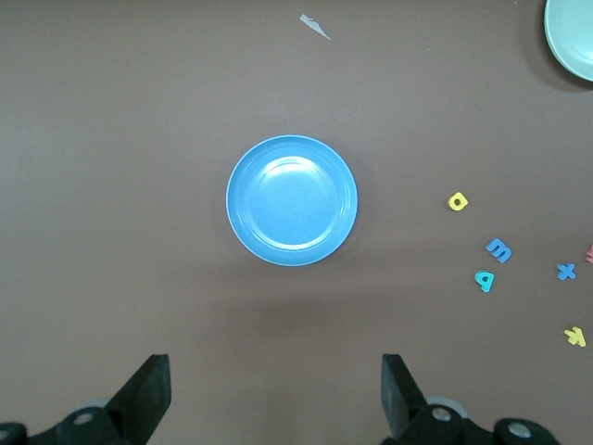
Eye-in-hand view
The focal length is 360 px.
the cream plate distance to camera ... can't see any cream plate
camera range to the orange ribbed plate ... not in this picture
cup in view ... false
